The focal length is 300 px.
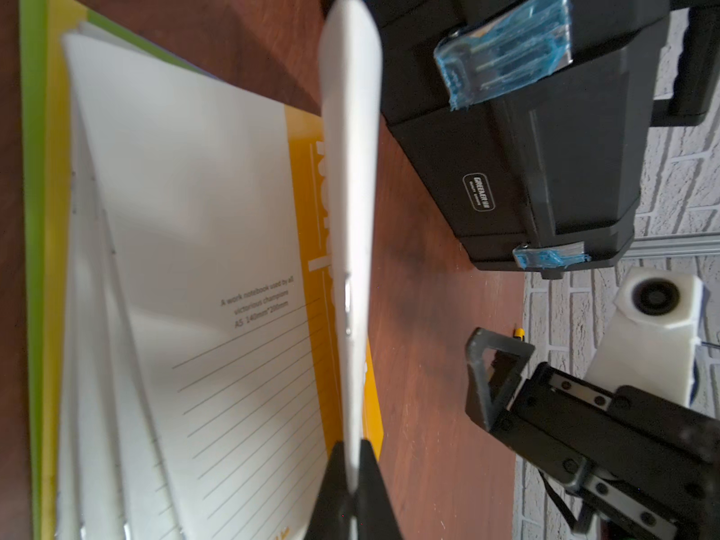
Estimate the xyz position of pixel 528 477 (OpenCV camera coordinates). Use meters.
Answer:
(0.399, 0.460, 0.714)

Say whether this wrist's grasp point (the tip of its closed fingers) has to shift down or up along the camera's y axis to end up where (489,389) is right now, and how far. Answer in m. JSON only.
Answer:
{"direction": "down", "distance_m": 0.026}

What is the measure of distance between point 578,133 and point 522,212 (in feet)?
0.31

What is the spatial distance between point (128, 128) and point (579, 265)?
0.45 meters

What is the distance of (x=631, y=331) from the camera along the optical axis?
0.21m

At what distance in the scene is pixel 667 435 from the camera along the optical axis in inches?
6.34

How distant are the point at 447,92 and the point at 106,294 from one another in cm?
22.4

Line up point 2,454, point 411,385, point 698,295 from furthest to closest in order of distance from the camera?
point 411,385 → point 698,295 → point 2,454

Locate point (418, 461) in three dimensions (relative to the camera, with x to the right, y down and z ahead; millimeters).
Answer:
(61, 189, 315)

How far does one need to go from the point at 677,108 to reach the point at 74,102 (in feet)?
1.39

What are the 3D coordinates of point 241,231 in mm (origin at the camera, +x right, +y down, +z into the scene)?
(-56, -17, 142)

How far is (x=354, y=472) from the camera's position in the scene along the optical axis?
0.246ft

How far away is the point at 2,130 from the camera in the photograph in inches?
3.77

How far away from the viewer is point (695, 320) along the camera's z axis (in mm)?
188

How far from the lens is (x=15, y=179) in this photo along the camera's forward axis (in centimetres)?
9.7

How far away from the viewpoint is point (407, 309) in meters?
0.30

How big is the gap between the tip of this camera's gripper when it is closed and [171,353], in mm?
79

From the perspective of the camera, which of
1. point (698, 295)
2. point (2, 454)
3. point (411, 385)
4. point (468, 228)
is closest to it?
point (2, 454)

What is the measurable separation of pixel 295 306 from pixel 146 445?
0.09 m

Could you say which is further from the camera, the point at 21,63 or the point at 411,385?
the point at 411,385

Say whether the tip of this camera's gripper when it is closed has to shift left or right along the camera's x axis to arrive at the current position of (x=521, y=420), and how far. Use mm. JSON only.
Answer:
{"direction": "right", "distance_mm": 114}

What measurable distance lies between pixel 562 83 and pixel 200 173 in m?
0.22

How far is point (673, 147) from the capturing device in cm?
52.3

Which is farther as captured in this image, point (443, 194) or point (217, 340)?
point (443, 194)

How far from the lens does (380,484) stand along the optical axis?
0.07 meters

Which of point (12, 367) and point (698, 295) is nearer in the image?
point (12, 367)

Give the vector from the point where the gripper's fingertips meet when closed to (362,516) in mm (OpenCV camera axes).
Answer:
(2, -3, -30)
